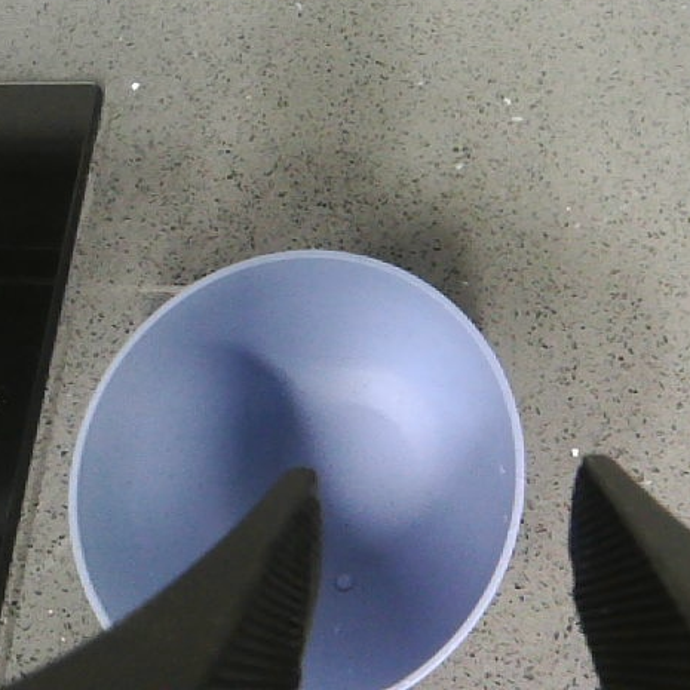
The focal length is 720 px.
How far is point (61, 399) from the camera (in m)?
0.322
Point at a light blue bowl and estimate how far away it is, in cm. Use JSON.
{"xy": [327, 362], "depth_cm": 29.7}
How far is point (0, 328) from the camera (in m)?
0.329
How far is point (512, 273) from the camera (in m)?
0.325
